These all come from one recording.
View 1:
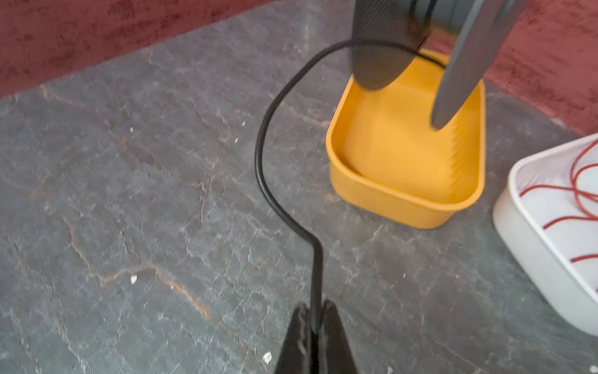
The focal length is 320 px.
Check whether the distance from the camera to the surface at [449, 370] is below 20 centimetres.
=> no
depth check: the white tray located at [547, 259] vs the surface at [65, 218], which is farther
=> the surface at [65, 218]
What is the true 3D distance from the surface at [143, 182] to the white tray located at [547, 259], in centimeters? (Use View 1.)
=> 41.9 centimetres
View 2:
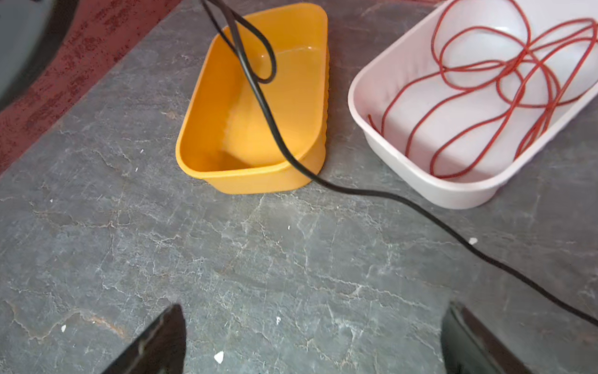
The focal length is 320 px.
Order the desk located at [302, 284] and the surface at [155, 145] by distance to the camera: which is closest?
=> the desk located at [302, 284]
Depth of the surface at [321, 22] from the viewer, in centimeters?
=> 38.5 centimetres
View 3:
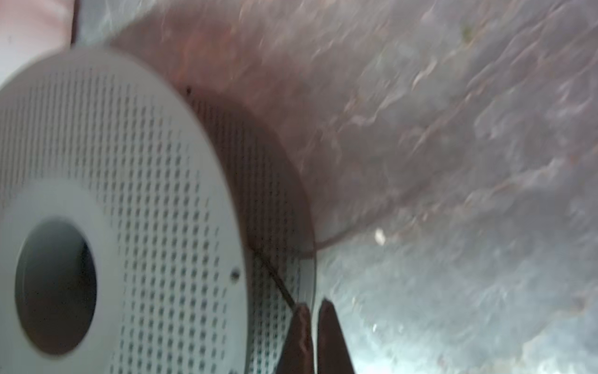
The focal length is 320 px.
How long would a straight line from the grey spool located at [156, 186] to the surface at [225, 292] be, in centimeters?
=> 4.6 centimetres
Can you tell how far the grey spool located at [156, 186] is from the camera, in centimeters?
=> 12.3 centimetres
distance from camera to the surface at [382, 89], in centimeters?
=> 15.4 centimetres
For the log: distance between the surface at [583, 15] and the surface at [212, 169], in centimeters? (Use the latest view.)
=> 16.2 centimetres
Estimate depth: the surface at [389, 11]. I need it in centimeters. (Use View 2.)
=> 43.7 centimetres
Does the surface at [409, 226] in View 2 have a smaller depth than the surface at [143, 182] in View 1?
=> yes
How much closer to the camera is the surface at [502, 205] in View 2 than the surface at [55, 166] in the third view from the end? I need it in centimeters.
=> 10.2 centimetres
